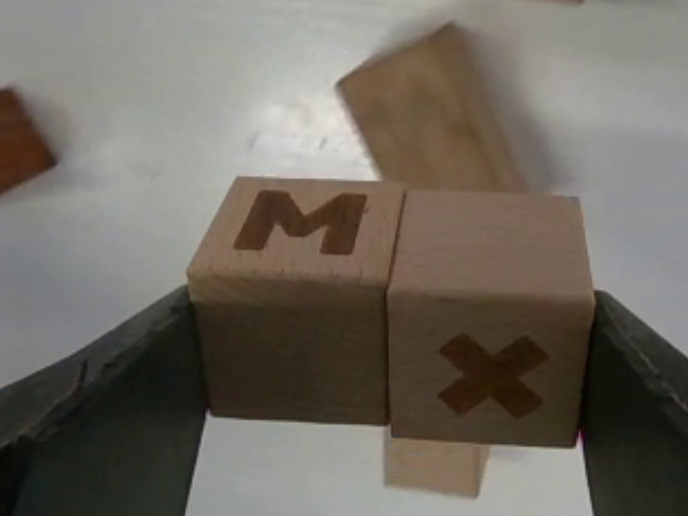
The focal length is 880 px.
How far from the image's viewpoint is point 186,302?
0.454 feet

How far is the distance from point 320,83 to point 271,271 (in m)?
0.136

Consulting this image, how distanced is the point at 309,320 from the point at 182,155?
0.523 ft

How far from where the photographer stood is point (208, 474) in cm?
33.6

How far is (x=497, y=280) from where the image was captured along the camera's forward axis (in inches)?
5.23

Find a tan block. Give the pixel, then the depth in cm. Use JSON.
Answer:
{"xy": [441, 467], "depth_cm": 26.6}

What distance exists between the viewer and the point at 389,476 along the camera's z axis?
272 mm

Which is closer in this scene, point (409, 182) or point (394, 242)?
point (394, 242)

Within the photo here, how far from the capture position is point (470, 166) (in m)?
0.228

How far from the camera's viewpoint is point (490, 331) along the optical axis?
133mm

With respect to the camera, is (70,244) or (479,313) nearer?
(479,313)

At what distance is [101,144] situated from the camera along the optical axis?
11.48 inches

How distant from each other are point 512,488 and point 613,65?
0.147 meters

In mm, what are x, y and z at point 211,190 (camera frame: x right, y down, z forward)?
(-42, -22, 287)

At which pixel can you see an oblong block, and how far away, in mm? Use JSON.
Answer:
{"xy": [430, 106], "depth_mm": 225}

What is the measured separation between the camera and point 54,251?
0.314 metres

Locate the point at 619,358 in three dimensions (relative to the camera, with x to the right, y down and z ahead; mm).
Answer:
(35, 13, 111)

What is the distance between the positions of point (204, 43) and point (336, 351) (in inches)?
6.11

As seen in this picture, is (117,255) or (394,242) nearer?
(394,242)
